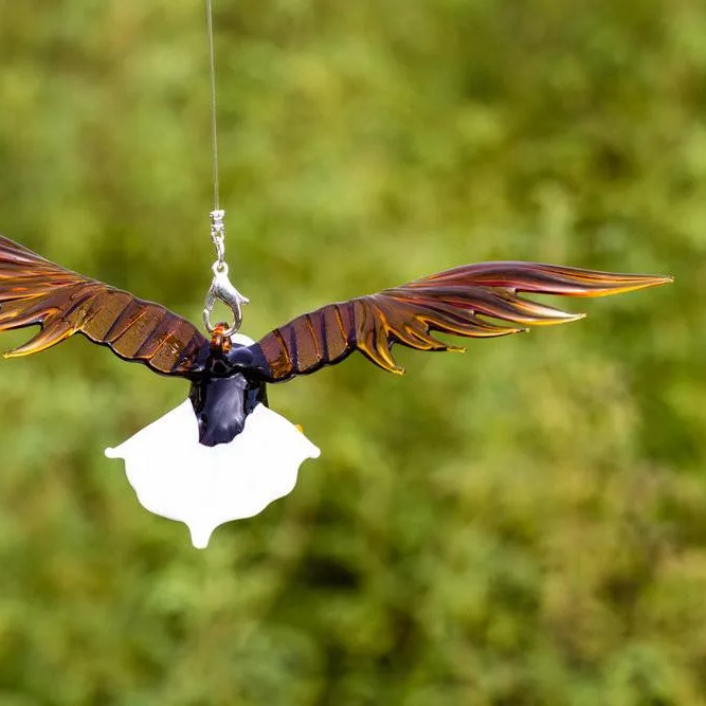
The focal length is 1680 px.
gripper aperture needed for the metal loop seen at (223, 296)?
roughly 0.7 centimetres
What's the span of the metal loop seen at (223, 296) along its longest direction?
roughly 1.2 centimetres
